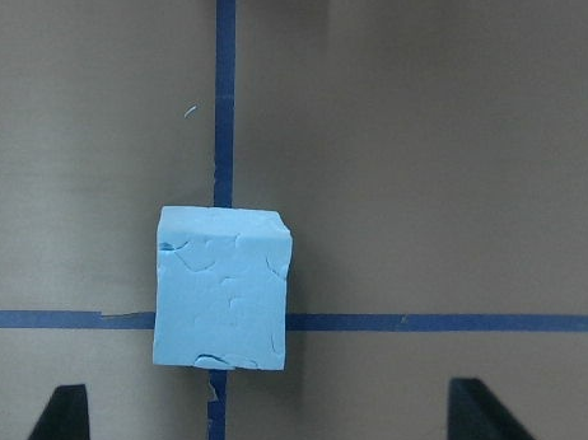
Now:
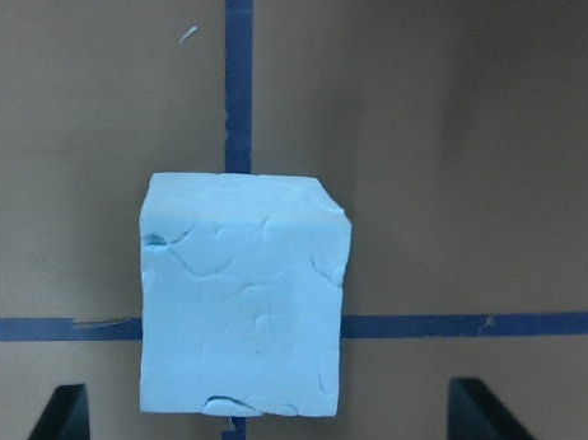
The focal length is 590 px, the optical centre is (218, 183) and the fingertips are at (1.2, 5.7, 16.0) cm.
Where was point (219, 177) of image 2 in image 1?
[209, 209]
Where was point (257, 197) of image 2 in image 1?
[234, 222]
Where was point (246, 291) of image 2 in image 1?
[224, 281]
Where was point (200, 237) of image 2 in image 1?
[195, 245]
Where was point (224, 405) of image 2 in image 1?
[209, 360]
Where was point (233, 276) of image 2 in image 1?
[216, 271]
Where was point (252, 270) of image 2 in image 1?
[228, 267]
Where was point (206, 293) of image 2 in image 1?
[198, 282]
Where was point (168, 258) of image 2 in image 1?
[174, 259]
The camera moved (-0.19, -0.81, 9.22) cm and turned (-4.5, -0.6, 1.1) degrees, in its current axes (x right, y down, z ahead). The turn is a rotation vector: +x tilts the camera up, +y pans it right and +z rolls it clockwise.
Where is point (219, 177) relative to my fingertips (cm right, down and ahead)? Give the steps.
In image 1: (209, 209)
Lens distortion: small, but there's too little parallax to triangulate reliably
Estimated depth ~ 21.3 cm
Right of the camera = (x - centre x) * depth / focal length = (219 - 218) * 21.3 / 590 = 0.0 cm
Down from the camera = (y - centre y) * depth / focal length = (177 - 183) * 21.3 / 590 = -0.2 cm
Offset = (right, down, depth) - fingertips = (0.0, -0.2, 21.3) - (1.2, 5.7, 16.0) = (-1.2, -5.9, 5.3) cm
Between the fingers? no
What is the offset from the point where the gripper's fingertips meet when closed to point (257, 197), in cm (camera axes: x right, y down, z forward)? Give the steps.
In image 1: (234, 222)
Lens distortion: small
Without the rotation = (234, 222) rotated by (4.5, 0.6, -1.1) degrees = (240, 175)
Shift in y = 175 - 197 = -22 px
Pixels from centre = 175 - 183 = -8 px
Depth = (focal length * move down - pixels from centre * move ahead) / shift = (590 * (-0.81) - (-8) * 9.22) / (-22) = (-477.9 - (-73.76)) / (-22) = -404.14 / (-22) = 18.4 cm
Right of the camera = (x - centre x) * depth / focal length = (257 - 218) * 18.4 / 590 = 1.2 cm
Down from the camera = (y - centre y) * depth / focal length = (197 - 183) * 18.4 / 590 = 0.4 cm
Offset = (right, down, depth) - fingertips = (1.2, 0.4, 18.4) - (1.2, 5.7, 16.0) = (0.0, -5.3, 2.4) cm
Between the fingers? no
